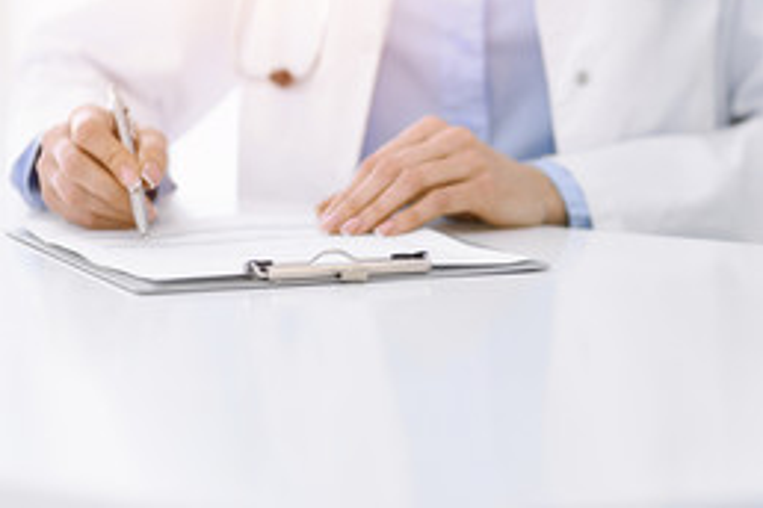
[INFO] est. length of the clipboard: 1.0ft
[INFO] true distance the clipboard at pixel (294, 270) to the silver pen at pixel (131, 149): 1.1ft
[INFO] the clipboard z distance from camera: 5.3ft
[INFO] larger camera distance the silver pen at pixel (131, 149) or the clipboard clip: the silver pen
